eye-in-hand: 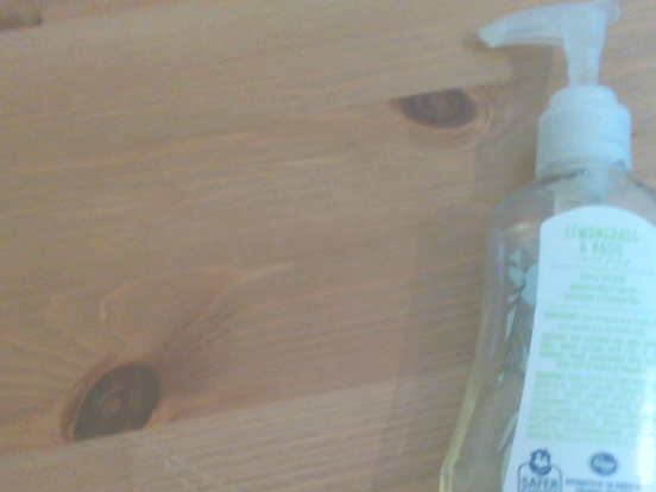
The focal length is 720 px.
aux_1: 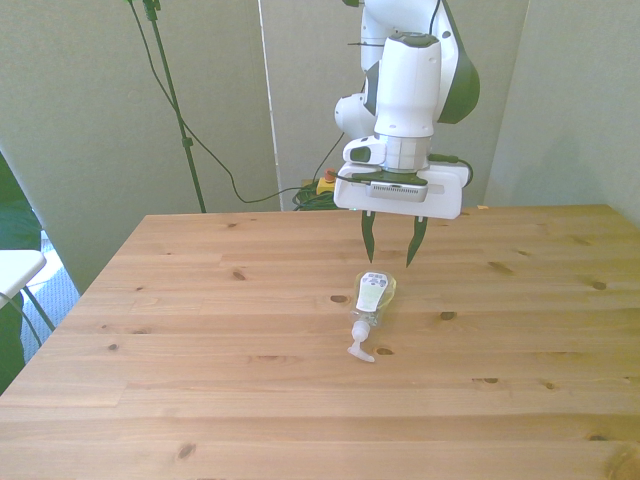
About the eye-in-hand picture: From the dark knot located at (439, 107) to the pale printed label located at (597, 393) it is 0.11 m.
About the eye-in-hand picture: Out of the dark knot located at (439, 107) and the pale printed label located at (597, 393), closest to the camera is the pale printed label.
